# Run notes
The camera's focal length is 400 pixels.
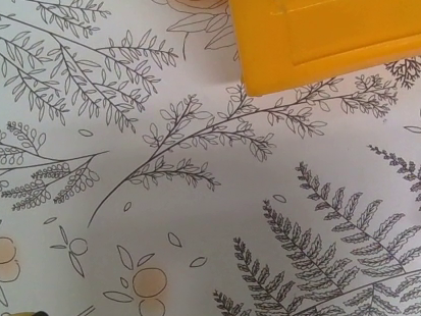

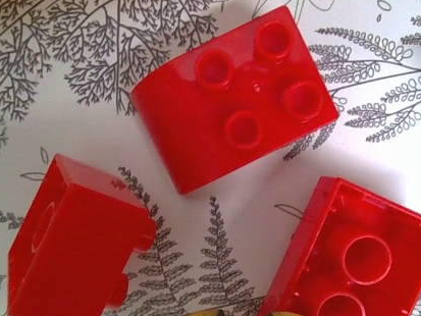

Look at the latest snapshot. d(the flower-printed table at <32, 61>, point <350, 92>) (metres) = 0.094
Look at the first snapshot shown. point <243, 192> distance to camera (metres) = 0.151
